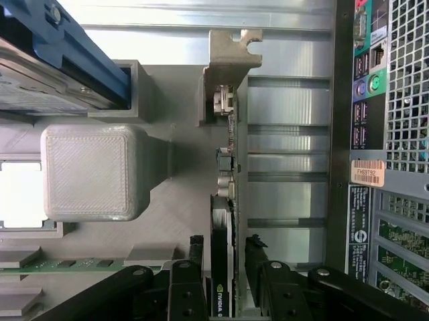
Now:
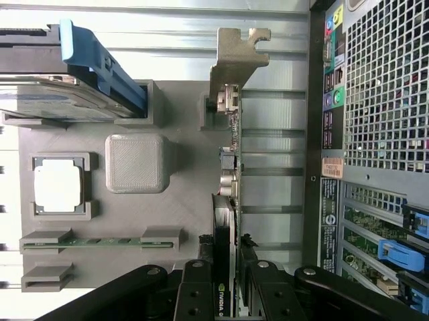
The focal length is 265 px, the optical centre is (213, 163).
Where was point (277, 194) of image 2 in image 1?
[294, 204]
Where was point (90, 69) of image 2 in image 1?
[7, 12]
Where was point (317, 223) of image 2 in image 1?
[344, 240]
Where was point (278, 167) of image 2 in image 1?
[294, 171]
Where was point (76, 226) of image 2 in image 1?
[46, 244]
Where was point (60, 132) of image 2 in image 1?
[26, 128]
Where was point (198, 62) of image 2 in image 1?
[200, 43]
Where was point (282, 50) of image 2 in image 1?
[300, 28]
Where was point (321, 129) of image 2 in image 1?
[349, 125]
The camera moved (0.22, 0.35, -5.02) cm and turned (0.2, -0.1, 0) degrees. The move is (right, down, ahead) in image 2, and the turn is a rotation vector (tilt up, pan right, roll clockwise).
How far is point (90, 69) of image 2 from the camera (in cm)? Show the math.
Same point in image 1: (7, 12)
Lens distortion: small
Corrected for the turn = (7, 12) rotated by (-0.2, 0.1, 0) degrees = (8, 13)
Disparity in x = 8 - 90 = -82 px
Pixels from centre = 8 - 213 = -205 px
Depth = (focal length × move right - pixels from centre × move ahead) / disparity = (265 × 0.22 - (-205) × (-5.02)) / (-82) = (58.3 - 1029.1) / (-82) = -970.8 / (-82) = 11.8 cm
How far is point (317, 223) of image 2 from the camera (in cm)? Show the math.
Same point in image 1: (344, 240)
Lens distortion: small
Corrected for the turn = (344, 240) rotated by (-0.2, 0.1, 0) degrees = (345, 241)
Disparity in x = 345 - 317 = 28 px
Pixels from centre = 345 - 213 = 132 px
Depth = (focal length × move right - pixels from centre × move ahead) / disparity = (265 × 0.22 - 132 × (-5.02)) / 28 = (58.3 - (-662.64)) / 28 = 720.94 / 28 = 25.7 cm
